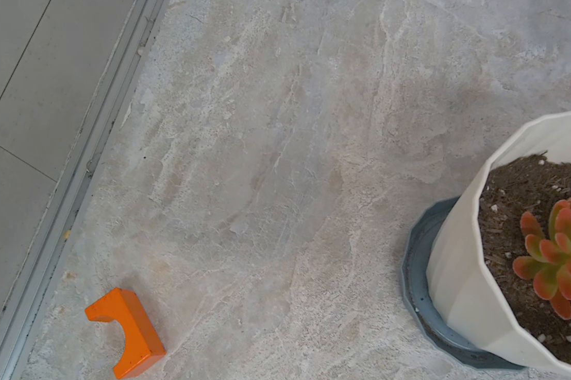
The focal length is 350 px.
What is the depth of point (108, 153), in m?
0.34
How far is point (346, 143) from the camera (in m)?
0.33
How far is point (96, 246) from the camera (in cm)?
31.4
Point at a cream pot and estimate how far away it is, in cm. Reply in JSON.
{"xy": [461, 282], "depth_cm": 19.6}
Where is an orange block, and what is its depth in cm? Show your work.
Location: (127, 330)
Edge pixels: (105, 295), (144, 370)
Apparent size = sqrt((144 - 105)^2 + (370 - 295)^2) = 85 px
Physical size: about 6.4 cm
Depth = focal length * physical size / apparent size = 350 * 6.4 / 85 = 26.4 cm
